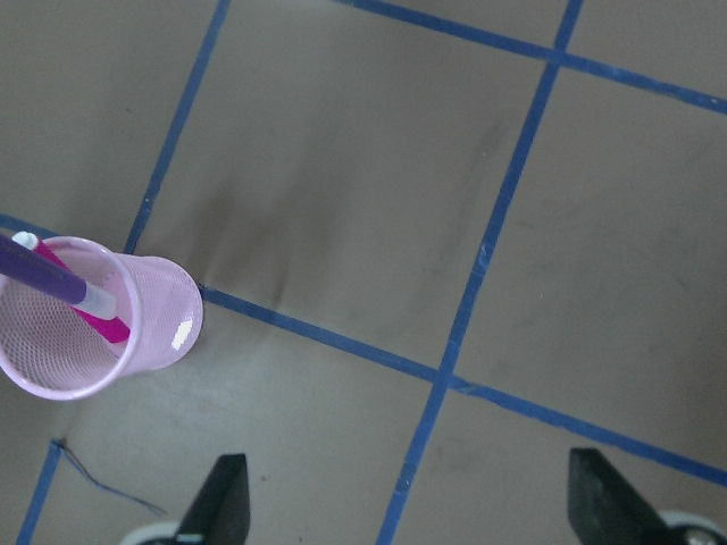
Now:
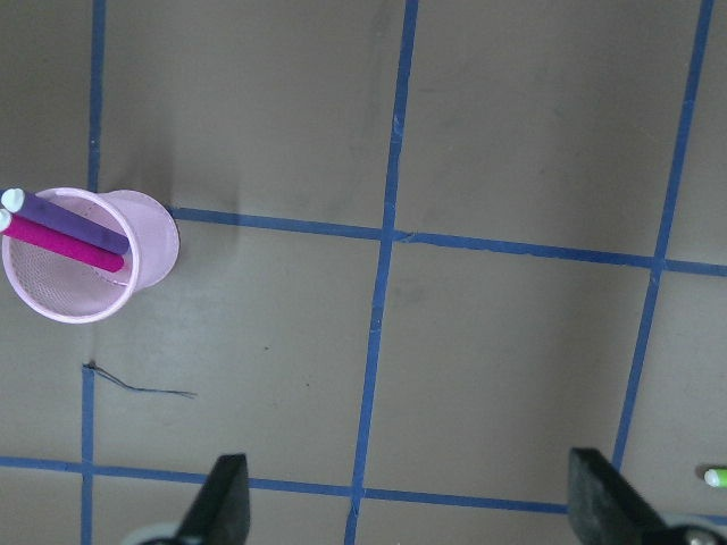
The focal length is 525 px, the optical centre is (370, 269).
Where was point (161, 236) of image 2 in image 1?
[182, 317]
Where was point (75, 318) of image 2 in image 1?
[45, 391]
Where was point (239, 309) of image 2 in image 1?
[245, 423]
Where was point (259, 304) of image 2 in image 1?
[270, 423]
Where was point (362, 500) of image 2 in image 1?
out of view
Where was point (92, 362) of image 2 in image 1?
[63, 440]
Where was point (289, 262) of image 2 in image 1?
[318, 382]
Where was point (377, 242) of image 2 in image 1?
[429, 384]
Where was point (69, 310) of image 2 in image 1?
[44, 379]
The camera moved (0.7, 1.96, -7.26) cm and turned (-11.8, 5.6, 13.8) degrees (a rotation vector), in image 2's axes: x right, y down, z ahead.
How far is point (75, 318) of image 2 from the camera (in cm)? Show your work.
In image 1: (45, 391)
Lens distortion: small
With the camera's turn undone = (45, 391) rotated by (11.8, -5.6, -13.8) degrees = (13, 367)
Disparity in x = 13 - 75 = -62 px
Pixels from centre = 13 - 370 = -357 px
Depth = (focal length * move right - pixels from centre * move ahead) / disparity = (525 * 0.7 - (-357) * (-7.26)) / (-62) = (367.5 - 2591.82) / (-62) = -2224.32 / (-62) = 35.9 cm
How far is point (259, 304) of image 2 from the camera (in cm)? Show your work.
In image 1: (270, 423)
Lens distortion: small
With the camera's turn undone = (270, 423) rotated by (11.8, -5.6, -13.8) degrees = (248, 338)
Disparity in y = 338 - 304 = 34 px
Pixels from centre = 338 - 269 = 69 px
Depth = (focal length * move down - pixels from centre * move ahead) / disparity = (525 * 1.96 - 69 * (-7.26)) / 34 = (1029 - (-500.94)) / 34 = 1529.94 / 34 = 45.0 cm
